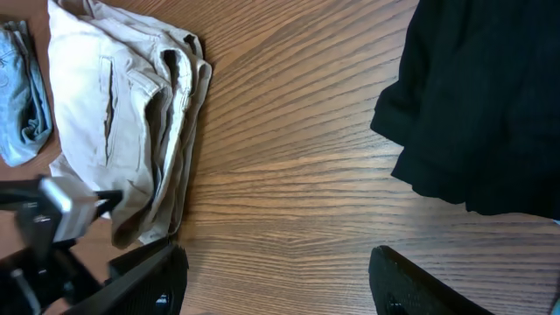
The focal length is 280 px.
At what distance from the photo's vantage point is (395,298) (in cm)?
7.6

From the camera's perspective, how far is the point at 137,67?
0.289 metres

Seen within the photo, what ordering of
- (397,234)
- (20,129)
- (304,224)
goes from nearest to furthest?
(397,234) → (304,224) → (20,129)

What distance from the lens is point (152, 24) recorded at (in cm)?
32.8

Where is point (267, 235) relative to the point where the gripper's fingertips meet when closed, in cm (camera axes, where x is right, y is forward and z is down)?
(-1.0, 19.0, 4.5)

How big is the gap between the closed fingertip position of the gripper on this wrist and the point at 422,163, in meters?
0.121

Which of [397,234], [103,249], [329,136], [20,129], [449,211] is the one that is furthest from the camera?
[20,129]

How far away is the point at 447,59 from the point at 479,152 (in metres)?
0.060

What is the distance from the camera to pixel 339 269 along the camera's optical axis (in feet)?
0.803

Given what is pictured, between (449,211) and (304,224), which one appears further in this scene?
(304,224)

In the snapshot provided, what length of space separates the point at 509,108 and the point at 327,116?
0.122m

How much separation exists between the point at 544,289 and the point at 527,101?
0.389 feet

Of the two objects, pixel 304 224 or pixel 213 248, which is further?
pixel 213 248

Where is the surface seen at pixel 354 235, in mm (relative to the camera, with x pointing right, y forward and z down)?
(64, 235, 66)

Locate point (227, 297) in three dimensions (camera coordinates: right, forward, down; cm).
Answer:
(-5.7, 32.3, 16.2)

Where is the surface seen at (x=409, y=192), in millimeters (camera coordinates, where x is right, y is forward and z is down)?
(98, 209, 27)

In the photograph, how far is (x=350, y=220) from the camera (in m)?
0.236

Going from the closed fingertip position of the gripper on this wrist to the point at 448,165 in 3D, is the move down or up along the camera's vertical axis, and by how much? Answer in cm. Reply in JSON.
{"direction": "up", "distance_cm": 2.9}

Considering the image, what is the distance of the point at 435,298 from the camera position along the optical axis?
5.9cm

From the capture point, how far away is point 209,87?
0.310m

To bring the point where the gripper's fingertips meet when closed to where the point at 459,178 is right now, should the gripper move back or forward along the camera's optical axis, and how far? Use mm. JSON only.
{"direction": "forward", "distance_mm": 70}

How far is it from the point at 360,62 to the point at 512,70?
97mm

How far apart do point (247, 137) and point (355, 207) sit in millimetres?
125

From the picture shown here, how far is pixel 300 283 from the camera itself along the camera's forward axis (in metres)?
0.268

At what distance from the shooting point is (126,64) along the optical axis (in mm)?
291

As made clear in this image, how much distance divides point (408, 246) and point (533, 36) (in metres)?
0.150

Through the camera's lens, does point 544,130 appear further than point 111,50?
No
